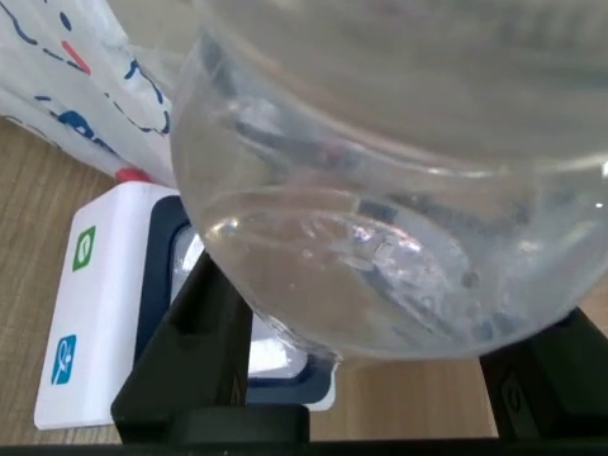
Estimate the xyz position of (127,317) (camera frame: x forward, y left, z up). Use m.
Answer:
(0.167, 0.070, -0.036)

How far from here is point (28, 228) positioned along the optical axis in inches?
7.52

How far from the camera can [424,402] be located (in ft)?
1.26

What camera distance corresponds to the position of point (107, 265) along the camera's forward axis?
0.17m

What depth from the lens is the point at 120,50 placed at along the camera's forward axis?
14.9 cm

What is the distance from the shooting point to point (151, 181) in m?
0.21

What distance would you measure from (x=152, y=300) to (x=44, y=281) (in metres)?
0.06

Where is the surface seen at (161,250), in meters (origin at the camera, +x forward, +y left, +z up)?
(0.180, 0.061, -0.009)

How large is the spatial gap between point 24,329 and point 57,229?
0.156 ft

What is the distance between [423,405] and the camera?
380mm

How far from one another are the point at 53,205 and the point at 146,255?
0.06 meters

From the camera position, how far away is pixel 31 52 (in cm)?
17.0

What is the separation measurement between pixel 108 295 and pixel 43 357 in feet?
0.15

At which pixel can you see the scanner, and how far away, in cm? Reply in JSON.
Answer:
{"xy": [129, 316], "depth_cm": 16.7}

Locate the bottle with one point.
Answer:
(421, 217)

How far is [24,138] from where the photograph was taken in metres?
0.20
